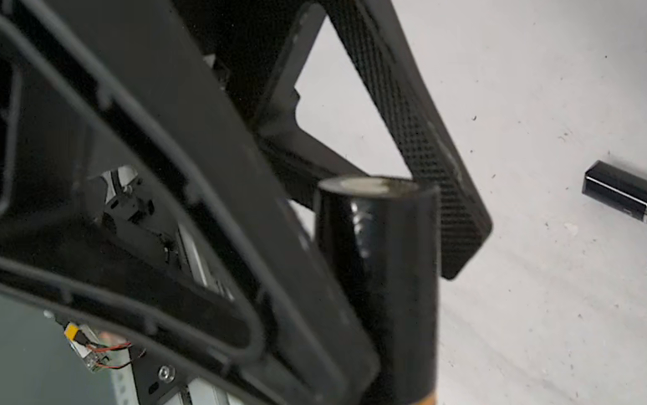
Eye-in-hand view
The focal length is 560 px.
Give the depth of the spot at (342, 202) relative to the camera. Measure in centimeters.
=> Estimated at 8.2 cm.
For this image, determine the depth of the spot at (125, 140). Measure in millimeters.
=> Somewhere near 80 mm.
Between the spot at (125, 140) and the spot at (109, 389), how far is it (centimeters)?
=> 45.1 cm or so.
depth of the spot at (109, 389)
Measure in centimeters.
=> Looks like 48.0 cm.
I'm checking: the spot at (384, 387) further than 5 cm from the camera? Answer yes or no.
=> Yes.
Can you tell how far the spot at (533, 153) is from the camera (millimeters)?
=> The spot at (533, 153) sits about 349 mm away.
